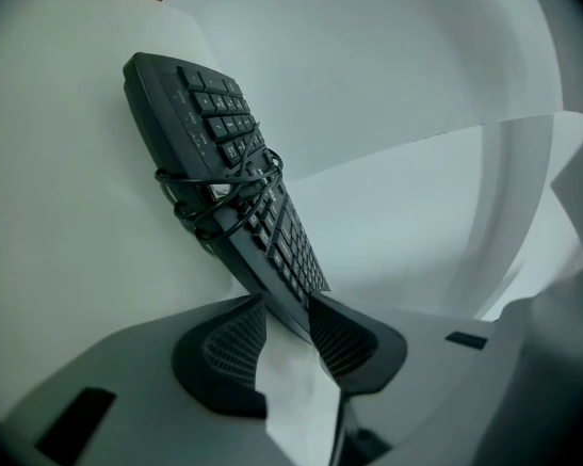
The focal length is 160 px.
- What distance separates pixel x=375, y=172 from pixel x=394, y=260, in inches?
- 14.7 in
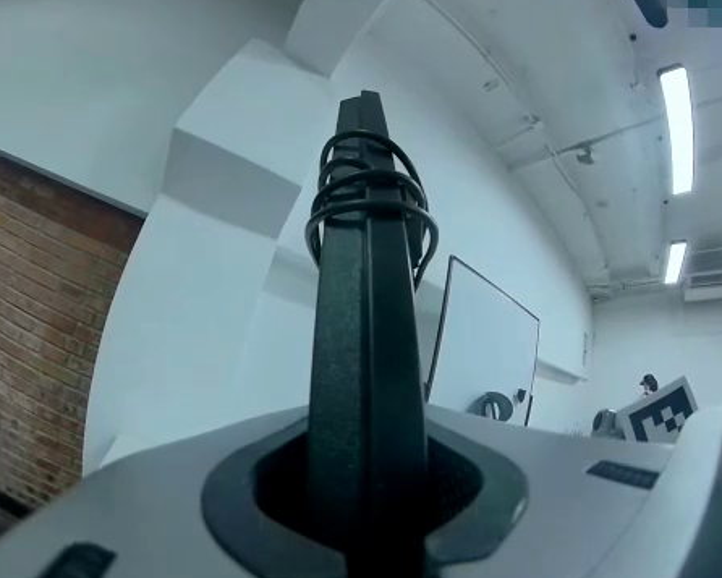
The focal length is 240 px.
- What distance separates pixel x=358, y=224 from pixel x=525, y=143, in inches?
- 97.4 in
